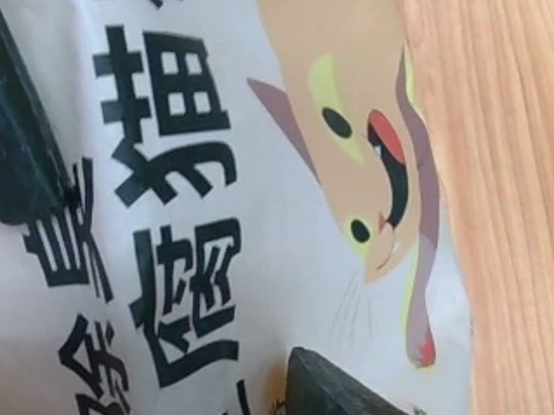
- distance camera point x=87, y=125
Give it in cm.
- It's 12.0 centimetres away.
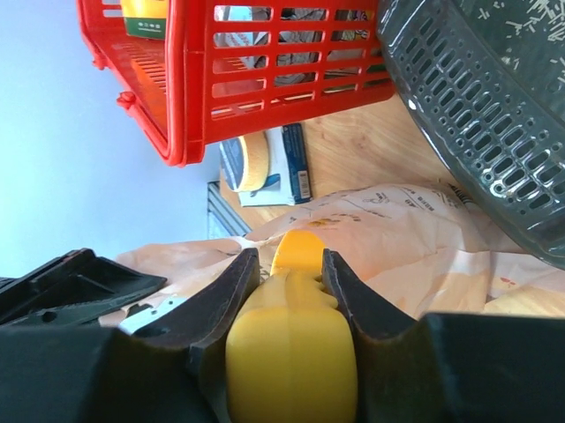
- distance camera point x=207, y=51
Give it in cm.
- It's 22.8 centimetres away.
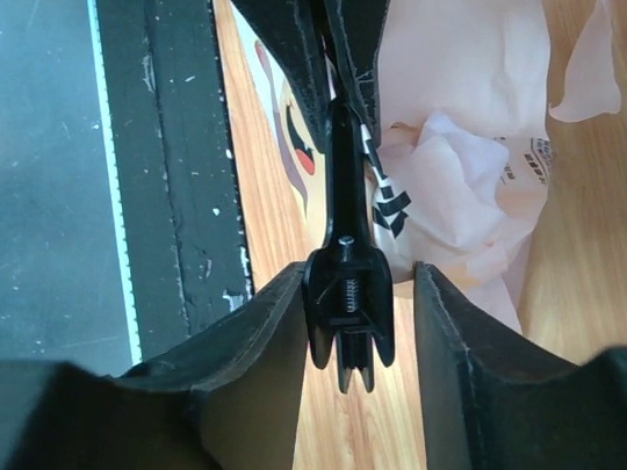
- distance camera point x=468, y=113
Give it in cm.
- It's 16.3 centimetres away.
